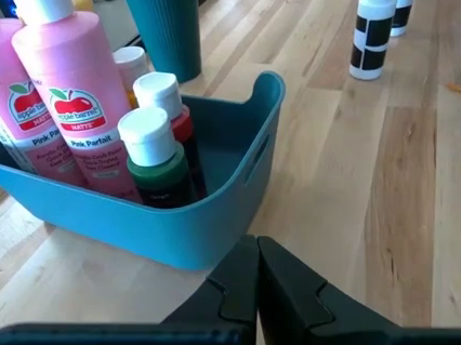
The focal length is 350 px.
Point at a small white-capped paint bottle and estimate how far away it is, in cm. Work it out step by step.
Position in the image: (378, 25)
Opposite edges: (353, 36), (388, 41)
Span in the image = √((388 - 353)² + (41 - 36)²) = 35 px
True span ≈ 3.3 cm
Distance from the camera = focal length · true span / span in the image = 350 · 3.3 / 35 = 33.0 cm
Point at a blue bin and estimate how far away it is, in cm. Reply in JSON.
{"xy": [183, 237], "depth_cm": 19.0}
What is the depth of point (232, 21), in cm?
53.2
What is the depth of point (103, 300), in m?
0.229
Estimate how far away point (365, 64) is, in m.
0.358
